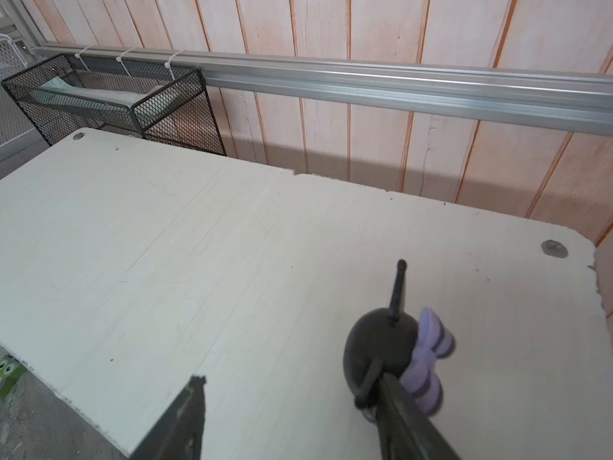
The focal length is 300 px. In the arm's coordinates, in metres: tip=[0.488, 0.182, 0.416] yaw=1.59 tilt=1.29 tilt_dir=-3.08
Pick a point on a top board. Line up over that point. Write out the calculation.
Top board: at (145, 264)
Spot straight below the gripper: (314, 443)
Offset right in the picture ≈ -0.115 m
Offset up in the picture ≈ 0.103 m
Picture right, in the arm's axes = (cos(yaw), sin(yaw)) = (cos(1.59), sin(1.59)) = (-0.019, 1.000)
Picture up, in the arm's axes = (-sin(yaw), cos(yaw)) = (-1.000, -0.019)
Move = offset right × picture right + offset up × picture up = -0.115 × (-0.019, 1.000) + 0.103 × (-1.000, -0.019) = (-0.101, -0.117) m
Goal = tip + move = (0.488, 0.182) + (-0.101, -0.117) = (0.387, 0.065) m
Distance to move = √((-0.101)² + (-0.117)²) = 0.155 m
Lined up already (within 0.02 m)? 0.155 ≥ 0.02, so no
